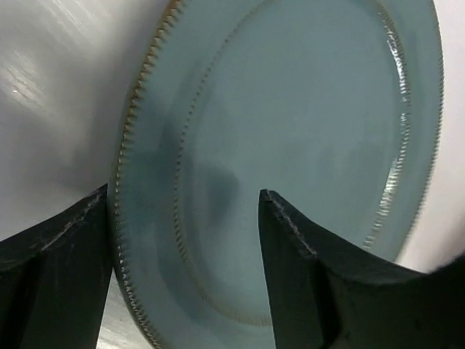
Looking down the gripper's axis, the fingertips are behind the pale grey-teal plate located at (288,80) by 2.4 in.
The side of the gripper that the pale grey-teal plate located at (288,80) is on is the right.
